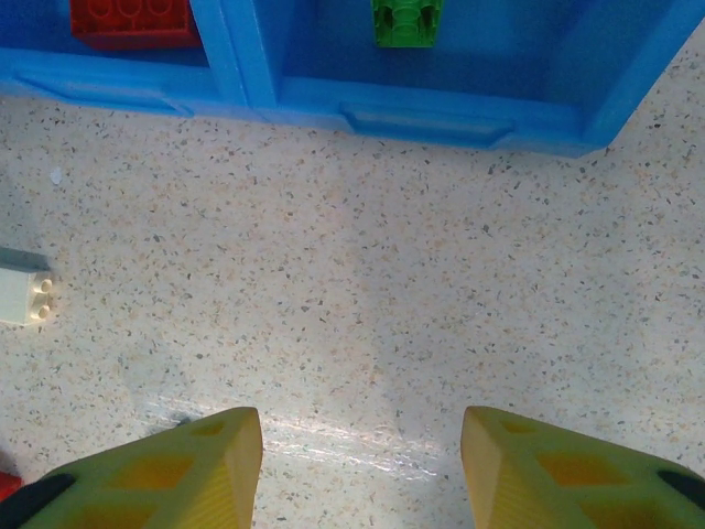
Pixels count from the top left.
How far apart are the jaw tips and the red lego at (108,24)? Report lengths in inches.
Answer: Distance is 9.6 inches.
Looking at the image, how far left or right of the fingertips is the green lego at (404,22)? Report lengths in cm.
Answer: 2.2 centimetres right or so.
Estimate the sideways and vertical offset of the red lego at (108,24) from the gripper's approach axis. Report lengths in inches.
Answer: It's 5.1 inches left and 3.5 inches up.
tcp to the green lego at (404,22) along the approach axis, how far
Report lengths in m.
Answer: 0.167 metres from the fingertips.
